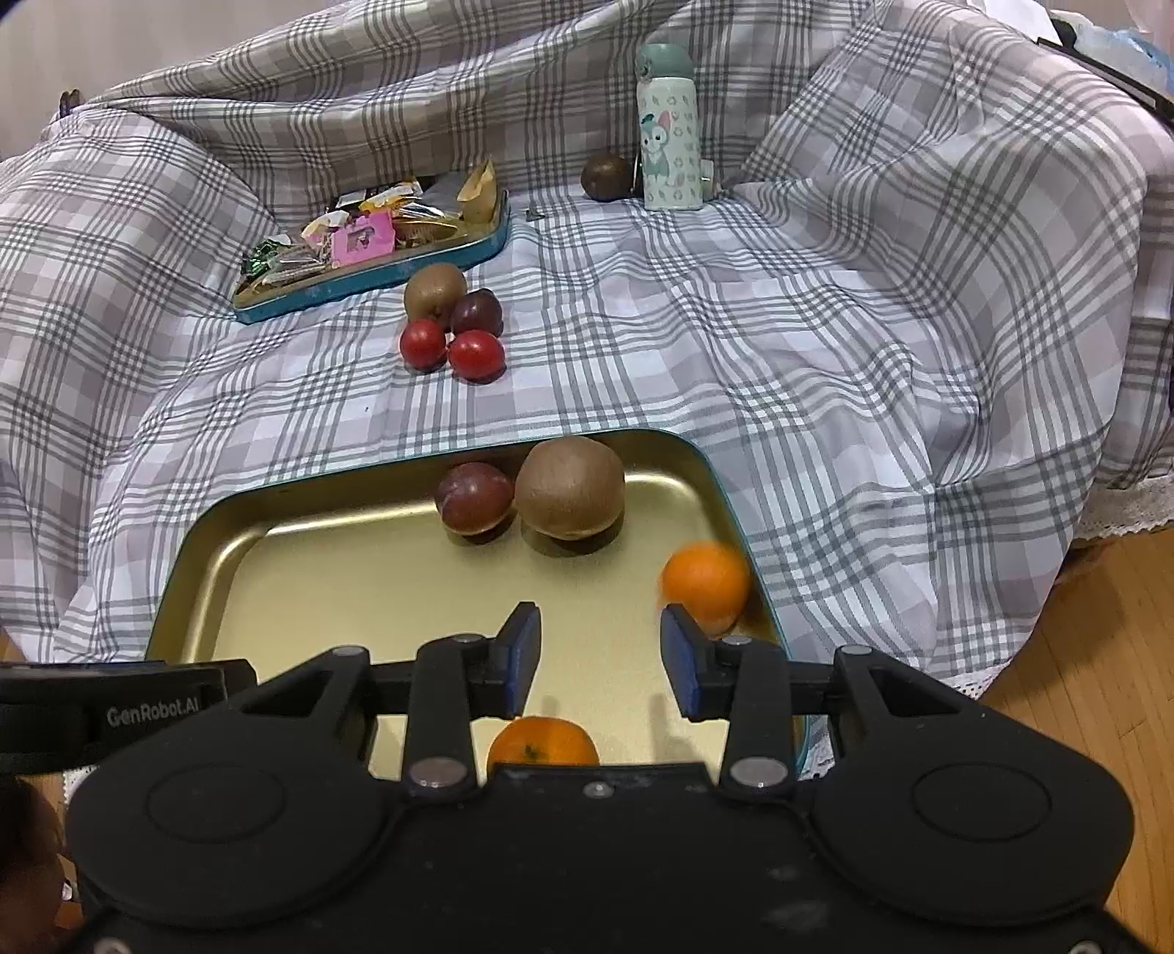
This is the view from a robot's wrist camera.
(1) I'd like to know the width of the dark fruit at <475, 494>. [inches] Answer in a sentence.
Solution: The real width of the dark fruit at <475, 494> is roughly 1.6 in.
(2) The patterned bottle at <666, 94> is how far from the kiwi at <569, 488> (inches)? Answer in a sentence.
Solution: In the real scene, the kiwi at <569, 488> and the patterned bottle at <666, 94> are separated by 17.9 in, point to point.
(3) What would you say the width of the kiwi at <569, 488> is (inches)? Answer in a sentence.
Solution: For the kiwi at <569, 488>, the width is 2.1 in.
